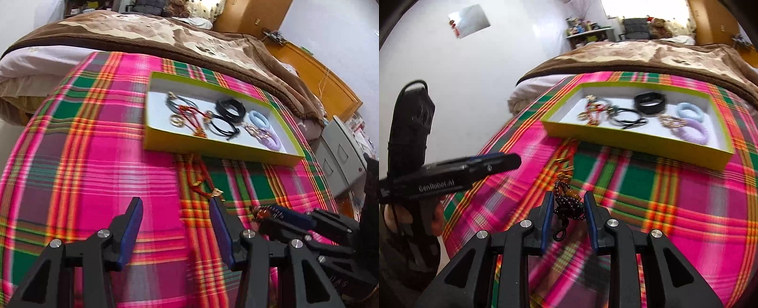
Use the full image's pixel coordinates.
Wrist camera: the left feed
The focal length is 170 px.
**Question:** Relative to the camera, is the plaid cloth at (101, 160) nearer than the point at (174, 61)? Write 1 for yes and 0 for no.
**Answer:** 1

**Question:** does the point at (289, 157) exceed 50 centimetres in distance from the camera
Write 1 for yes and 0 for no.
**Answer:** 0

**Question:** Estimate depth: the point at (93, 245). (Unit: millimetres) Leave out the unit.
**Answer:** 63

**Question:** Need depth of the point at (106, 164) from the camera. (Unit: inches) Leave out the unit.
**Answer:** 6.2

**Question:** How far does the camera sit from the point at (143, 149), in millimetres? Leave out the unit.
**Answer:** 188

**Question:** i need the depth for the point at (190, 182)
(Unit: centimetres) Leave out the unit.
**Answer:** 18.4

